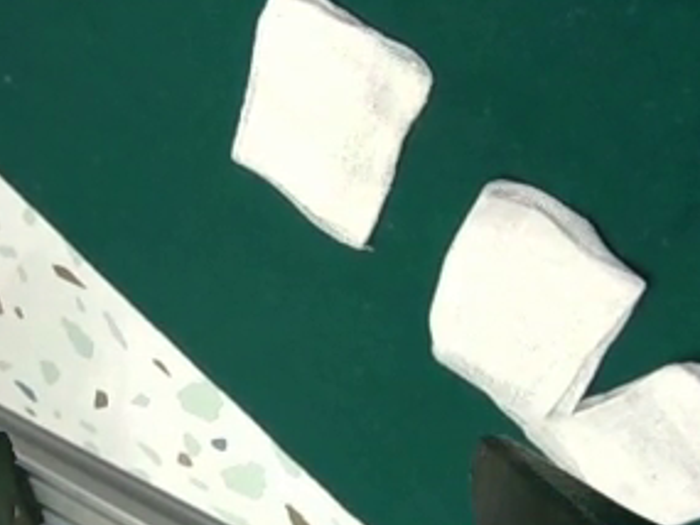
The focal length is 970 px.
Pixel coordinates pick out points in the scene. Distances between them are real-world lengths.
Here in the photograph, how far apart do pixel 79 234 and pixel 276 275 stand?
0.319 feet

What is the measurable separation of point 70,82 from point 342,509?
7.67 inches

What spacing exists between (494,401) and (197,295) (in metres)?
0.12

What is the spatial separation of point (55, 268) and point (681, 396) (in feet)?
0.85

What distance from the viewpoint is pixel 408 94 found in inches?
9.95

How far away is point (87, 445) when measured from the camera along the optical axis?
0.49 metres

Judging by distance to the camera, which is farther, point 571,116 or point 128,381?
point 128,381

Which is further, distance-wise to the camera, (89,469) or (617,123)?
(89,469)

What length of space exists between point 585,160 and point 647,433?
0.273ft

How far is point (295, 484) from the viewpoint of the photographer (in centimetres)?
39.4

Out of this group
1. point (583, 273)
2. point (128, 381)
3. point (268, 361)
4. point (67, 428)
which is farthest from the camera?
point (67, 428)

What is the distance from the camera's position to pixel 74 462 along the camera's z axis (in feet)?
1.68

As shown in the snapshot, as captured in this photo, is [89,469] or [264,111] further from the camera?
[89,469]

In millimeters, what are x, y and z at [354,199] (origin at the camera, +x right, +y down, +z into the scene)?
(1, -18, 284)

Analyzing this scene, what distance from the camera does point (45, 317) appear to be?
1.427 ft

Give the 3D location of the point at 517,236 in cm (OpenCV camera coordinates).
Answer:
(4.3, -0.6, 25.7)

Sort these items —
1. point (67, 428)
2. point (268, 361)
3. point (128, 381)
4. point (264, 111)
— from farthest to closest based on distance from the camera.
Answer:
point (67, 428), point (128, 381), point (268, 361), point (264, 111)

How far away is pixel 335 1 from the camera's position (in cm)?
24.9

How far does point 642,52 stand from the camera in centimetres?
21.4

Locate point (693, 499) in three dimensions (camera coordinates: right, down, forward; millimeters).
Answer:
(95, 66, 275)

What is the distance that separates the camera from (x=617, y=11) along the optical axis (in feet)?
0.70

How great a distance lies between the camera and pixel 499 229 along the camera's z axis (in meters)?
0.26

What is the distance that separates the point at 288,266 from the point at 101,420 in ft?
0.64
